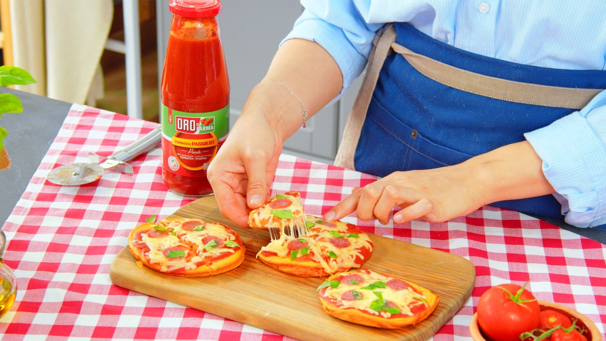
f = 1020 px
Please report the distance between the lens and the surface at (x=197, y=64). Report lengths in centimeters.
116.3 centimeters.
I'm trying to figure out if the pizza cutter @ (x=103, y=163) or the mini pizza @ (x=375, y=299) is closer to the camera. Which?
The mini pizza.
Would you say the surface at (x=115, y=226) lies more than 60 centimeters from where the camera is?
Yes.
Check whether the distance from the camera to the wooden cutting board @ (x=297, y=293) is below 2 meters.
Yes.
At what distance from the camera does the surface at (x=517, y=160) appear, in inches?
46.2 inches.
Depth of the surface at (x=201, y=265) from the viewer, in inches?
42.2 inches.
